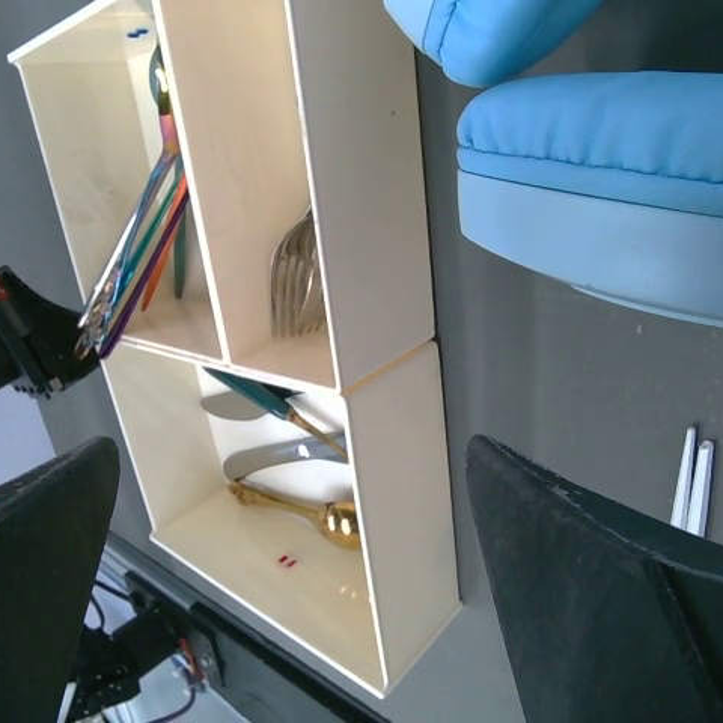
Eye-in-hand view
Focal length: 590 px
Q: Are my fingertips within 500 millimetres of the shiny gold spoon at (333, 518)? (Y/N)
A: Y
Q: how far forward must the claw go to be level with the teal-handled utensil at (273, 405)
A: 0.138 metres
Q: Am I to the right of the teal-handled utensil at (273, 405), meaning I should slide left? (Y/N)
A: Y
